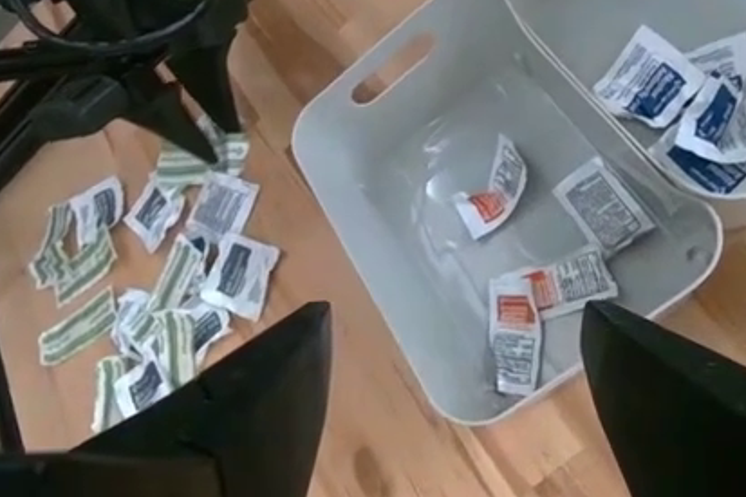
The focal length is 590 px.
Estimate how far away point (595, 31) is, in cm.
34.8
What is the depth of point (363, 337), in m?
0.361
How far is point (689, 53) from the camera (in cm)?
31.4
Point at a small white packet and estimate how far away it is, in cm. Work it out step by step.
Position in the image: (598, 201)
Edges: (579, 227), (627, 189)
Apparent size = √((627 − 579)² + (227 − 189)²) = 61 px
Physical size ≈ 3.2 cm
Depth = focal length × physical size / apparent size = 590 × 3.2 / 61 = 31.0 cm
